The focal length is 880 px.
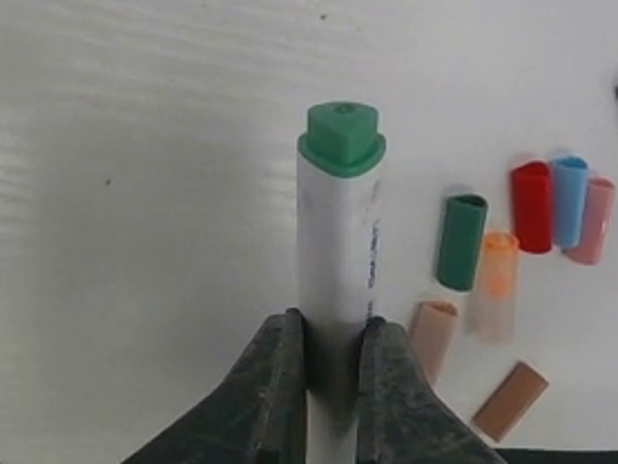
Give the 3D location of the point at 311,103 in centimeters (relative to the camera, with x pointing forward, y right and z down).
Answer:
(24.0, 0.1, -3.5)

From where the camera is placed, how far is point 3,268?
21.7 cm

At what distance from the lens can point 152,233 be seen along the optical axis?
23.2cm

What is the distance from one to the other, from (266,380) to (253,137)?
0.436 feet

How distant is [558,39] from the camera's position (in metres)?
0.274

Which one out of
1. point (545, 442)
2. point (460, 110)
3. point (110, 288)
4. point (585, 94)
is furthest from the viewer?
point (545, 442)

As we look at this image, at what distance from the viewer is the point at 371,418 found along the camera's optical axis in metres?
0.097

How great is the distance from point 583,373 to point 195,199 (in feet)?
0.632

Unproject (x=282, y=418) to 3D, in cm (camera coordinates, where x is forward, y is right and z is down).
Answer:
(9.9, -0.3, 2.1)

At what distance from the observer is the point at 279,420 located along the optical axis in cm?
9.8

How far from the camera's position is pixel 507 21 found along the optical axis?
0.262m

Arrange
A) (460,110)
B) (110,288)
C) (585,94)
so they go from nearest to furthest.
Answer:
(110,288)
(460,110)
(585,94)

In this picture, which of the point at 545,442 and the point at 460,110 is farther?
the point at 545,442

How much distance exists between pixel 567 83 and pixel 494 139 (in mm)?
33

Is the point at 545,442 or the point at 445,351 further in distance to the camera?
the point at 545,442

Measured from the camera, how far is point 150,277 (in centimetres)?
23.7

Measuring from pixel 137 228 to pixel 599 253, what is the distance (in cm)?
17.0

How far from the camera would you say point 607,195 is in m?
0.300

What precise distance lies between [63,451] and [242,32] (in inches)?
4.87

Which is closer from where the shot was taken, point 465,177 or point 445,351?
point 465,177

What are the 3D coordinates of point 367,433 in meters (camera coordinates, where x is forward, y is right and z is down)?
(0.093, 0.006, 0.022)

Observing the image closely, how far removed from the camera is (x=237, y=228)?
0.244 m

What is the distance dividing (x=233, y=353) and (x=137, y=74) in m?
0.088
